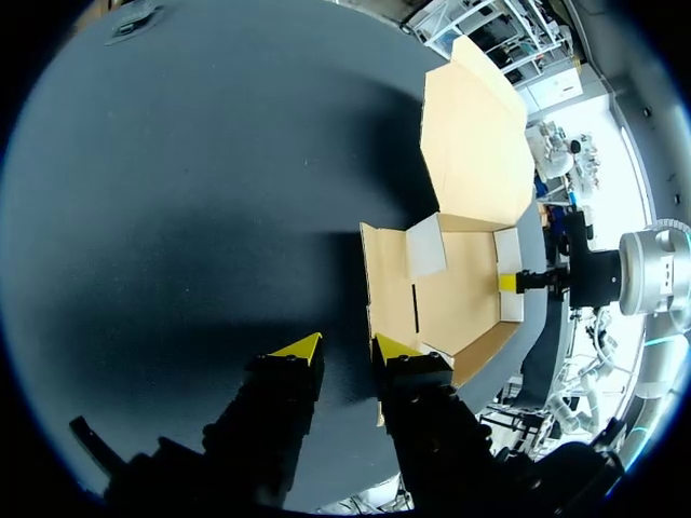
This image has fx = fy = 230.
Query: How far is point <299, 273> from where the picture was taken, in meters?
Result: About 0.145 meters
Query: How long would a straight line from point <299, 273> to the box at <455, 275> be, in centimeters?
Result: About 16.4 centimeters
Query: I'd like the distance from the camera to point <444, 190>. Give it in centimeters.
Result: About 14.9 centimeters
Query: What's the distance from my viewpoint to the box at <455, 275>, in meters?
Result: About 0.222 meters
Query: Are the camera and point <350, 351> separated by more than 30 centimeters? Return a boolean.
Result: False
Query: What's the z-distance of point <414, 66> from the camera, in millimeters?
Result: About 260 millimeters
